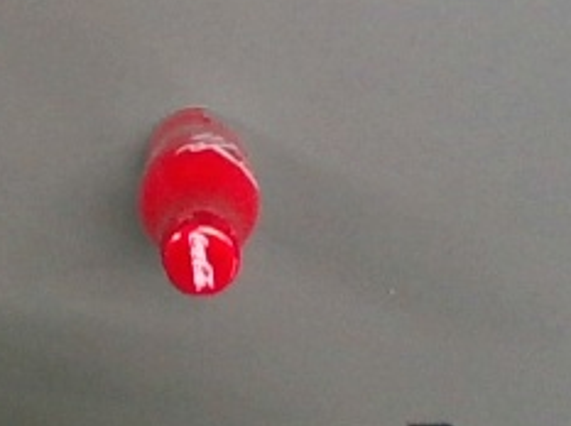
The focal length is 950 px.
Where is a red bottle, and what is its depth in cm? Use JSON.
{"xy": [199, 201], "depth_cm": 35.1}
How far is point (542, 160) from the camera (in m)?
0.507
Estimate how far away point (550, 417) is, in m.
0.532
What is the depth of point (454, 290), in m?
0.519
